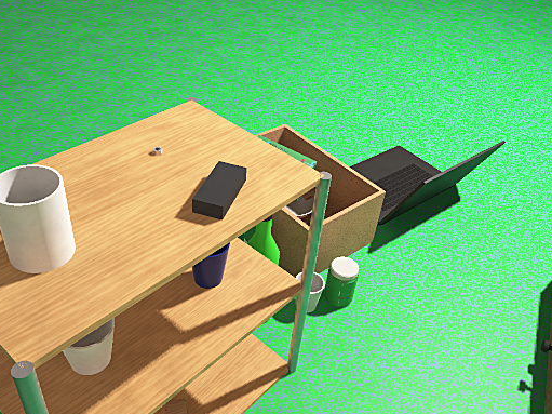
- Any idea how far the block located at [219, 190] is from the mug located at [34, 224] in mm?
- 243mm
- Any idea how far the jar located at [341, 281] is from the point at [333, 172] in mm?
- 357mm
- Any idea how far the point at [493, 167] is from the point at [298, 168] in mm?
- 1188mm
